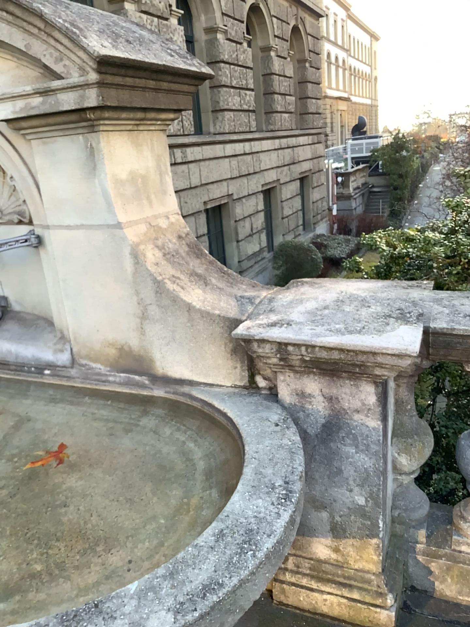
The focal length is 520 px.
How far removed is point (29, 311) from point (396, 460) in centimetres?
159

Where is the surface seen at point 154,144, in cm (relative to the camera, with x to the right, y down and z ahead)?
(-29, -60, 193)

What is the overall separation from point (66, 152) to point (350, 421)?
1.26 meters

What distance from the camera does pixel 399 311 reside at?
5.19ft

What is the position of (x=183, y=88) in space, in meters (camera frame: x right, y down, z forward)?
(-0.18, -0.78, 1.87)

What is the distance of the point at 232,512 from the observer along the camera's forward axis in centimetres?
120

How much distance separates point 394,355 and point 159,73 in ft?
3.79

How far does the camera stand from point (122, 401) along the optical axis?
2.06m

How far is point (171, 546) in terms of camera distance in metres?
1.12

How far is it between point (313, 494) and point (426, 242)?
1.39 meters

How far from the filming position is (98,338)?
197cm

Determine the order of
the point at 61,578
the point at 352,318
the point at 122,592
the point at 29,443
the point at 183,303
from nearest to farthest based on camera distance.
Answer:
1. the point at 122,592
2. the point at 61,578
3. the point at 352,318
4. the point at 183,303
5. the point at 29,443

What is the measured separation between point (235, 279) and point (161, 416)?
1.93ft

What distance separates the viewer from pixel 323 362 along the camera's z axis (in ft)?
4.99

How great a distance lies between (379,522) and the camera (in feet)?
5.70

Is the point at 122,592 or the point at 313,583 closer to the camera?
the point at 122,592

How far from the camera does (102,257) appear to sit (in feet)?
6.01

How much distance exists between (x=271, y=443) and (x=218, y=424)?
387mm

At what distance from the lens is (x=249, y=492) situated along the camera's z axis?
1253 mm

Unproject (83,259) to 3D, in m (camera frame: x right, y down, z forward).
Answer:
(-0.54, -0.17, 1.87)

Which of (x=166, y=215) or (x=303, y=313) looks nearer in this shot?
(x=303, y=313)

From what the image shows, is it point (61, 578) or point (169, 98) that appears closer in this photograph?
point (61, 578)

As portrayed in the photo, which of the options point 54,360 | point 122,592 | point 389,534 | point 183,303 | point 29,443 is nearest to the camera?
point 122,592
